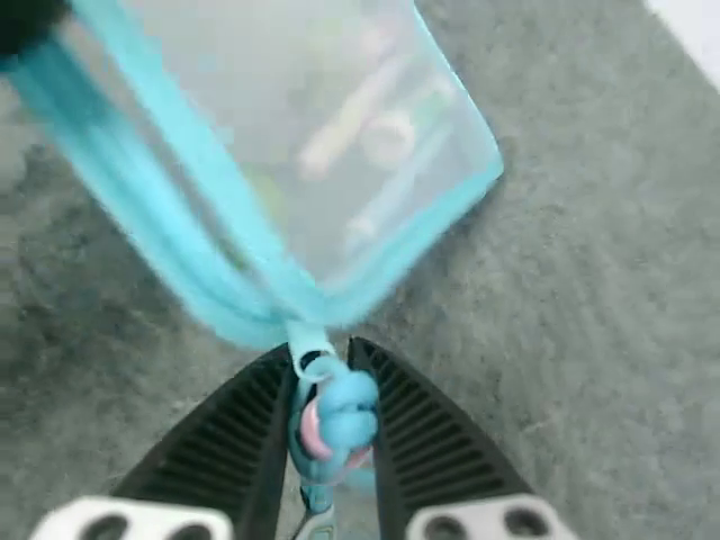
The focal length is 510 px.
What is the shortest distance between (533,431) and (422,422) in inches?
7.27

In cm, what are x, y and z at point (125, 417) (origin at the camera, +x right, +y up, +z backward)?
(-10.1, -6.0, -20.9)

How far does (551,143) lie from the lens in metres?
0.305

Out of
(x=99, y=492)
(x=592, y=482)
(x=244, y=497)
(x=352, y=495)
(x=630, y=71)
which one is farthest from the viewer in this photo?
(x=630, y=71)

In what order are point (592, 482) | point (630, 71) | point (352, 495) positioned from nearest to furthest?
point (352, 495), point (592, 482), point (630, 71)

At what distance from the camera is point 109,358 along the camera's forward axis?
21.1cm

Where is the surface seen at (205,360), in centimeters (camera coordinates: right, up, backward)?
(-7.3, -3.9, -22.1)

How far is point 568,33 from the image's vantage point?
327 millimetres

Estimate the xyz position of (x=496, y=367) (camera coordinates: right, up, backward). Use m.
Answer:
(0.065, -0.050, -0.264)

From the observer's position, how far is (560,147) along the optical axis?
1.007 ft

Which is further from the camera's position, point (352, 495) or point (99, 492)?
point (352, 495)

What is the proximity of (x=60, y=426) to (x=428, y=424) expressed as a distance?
0.562 ft

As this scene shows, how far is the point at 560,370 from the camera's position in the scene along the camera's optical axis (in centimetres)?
27.5

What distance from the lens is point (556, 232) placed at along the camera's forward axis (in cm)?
29.4

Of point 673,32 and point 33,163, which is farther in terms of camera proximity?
point 673,32

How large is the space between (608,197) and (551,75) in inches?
3.26

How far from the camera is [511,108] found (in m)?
0.301

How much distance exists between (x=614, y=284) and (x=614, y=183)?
0.208ft

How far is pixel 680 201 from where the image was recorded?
327 millimetres

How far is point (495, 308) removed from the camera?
0.891ft

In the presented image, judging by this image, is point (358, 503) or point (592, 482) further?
point (592, 482)

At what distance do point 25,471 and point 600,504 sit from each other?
0.870 ft
